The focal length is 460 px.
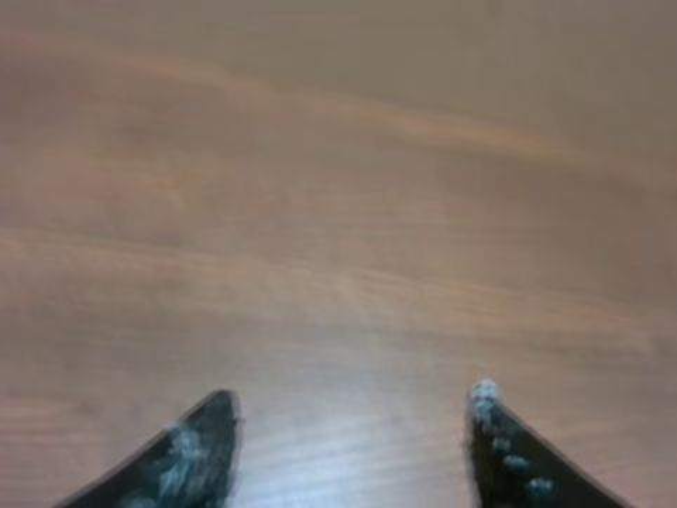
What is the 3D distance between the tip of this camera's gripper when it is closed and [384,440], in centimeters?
32.7

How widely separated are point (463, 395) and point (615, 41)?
627 millimetres

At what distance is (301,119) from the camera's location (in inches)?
26.24

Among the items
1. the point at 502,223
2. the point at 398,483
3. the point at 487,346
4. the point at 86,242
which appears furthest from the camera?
the point at 502,223

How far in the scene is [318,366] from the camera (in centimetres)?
42.4

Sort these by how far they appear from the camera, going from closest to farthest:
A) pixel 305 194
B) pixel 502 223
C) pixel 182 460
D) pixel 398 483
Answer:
1. pixel 182 460
2. pixel 398 483
3. pixel 305 194
4. pixel 502 223

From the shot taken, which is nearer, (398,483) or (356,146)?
(398,483)

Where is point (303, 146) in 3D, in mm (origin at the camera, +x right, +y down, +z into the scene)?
(-46, -147, 629)

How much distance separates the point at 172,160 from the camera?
55.0 cm

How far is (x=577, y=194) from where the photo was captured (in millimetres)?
721

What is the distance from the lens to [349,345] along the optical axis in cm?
44.6

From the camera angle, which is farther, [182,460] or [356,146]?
[356,146]

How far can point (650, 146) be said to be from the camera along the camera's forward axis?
2.817 ft

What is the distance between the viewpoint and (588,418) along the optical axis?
45.6cm

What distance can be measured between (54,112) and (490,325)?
1.851 ft

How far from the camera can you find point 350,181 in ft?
1.981

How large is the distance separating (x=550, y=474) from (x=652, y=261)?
736mm

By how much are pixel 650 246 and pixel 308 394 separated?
593 millimetres

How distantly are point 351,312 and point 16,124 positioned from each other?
43.2 cm

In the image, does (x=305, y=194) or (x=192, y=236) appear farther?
(x=305, y=194)

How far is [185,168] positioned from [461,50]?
0.461 meters

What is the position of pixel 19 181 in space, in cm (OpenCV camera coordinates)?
(-32.5, -7.4, 48.0)

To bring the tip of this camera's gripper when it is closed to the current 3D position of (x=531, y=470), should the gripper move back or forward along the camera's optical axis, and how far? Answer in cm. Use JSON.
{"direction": "back", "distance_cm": 3.2}

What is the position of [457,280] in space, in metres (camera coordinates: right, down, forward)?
(0.141, 0.031, 0.535)

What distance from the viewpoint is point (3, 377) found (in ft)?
1.179

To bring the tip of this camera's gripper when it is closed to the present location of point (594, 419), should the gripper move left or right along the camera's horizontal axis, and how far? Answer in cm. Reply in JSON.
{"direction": "right", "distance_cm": 26.0}

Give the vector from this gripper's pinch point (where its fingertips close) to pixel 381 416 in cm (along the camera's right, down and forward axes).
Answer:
(3.5, 11.1, 31.2)
